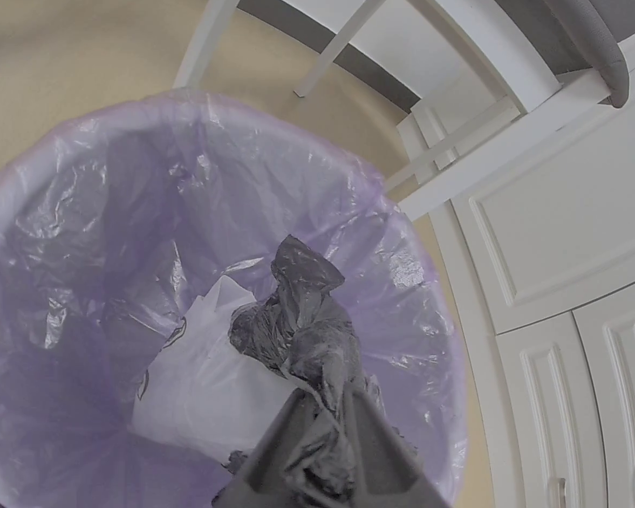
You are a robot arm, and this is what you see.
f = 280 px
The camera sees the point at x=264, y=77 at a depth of 59.8 centimetres.
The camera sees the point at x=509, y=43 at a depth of 15.8 centimetres.
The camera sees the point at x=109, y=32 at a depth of 36.8 centimetres.
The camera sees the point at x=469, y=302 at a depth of 65.2 centimetres.
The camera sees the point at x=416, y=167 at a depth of 60.4 centimetres.
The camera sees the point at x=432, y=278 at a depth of 17.3 centimetres.
